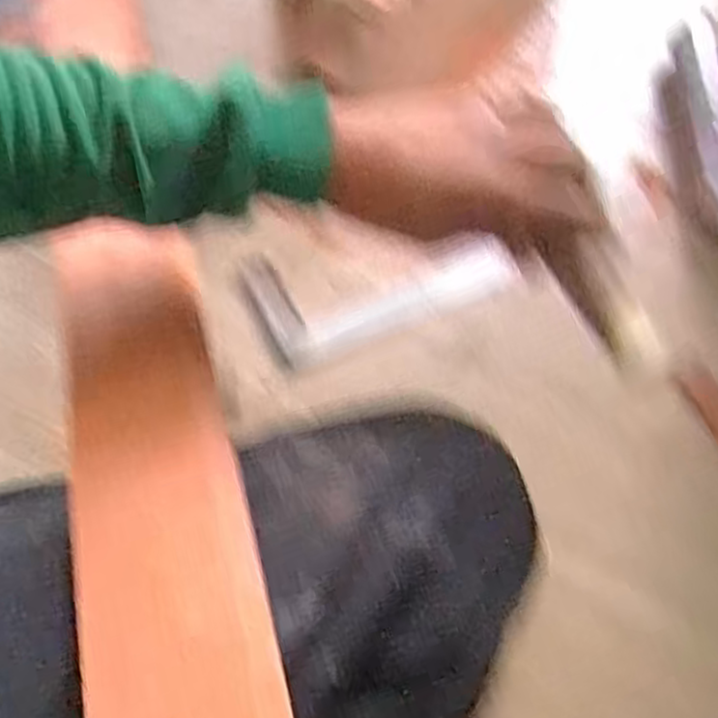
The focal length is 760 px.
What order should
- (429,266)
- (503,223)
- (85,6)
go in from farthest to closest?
1. (85,6)
2. (429,266)
3. (503,223)

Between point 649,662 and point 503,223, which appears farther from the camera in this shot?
point 649,662

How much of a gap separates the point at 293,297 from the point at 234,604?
0.309 m

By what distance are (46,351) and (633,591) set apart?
467mm

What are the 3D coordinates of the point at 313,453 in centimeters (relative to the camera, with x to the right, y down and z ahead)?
(-2.4, 5.1, 40.9)

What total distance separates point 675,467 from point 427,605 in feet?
0.809

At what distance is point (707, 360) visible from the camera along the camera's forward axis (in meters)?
0.544

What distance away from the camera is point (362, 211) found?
0.445m

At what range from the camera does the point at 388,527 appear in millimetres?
381

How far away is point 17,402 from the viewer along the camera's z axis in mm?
588

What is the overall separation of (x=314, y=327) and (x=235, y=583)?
285 millimetres

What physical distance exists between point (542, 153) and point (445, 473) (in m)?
0.180

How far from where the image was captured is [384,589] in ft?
1.203

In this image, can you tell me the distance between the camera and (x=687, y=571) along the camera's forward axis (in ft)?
1.698

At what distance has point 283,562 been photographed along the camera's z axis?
36.7cm

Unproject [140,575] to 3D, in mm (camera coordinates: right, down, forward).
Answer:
(-104, 104, 362)

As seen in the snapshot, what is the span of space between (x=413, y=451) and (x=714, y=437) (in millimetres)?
244

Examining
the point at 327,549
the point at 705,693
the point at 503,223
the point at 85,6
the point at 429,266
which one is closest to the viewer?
the point at 327,549

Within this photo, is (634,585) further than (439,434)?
Yes

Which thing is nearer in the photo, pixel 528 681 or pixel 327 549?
pixel 327 549

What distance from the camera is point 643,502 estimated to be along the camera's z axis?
524mm

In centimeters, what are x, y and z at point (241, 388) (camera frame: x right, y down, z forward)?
(-9.0, 2.3, 58.4)

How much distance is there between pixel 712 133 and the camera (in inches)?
24.65
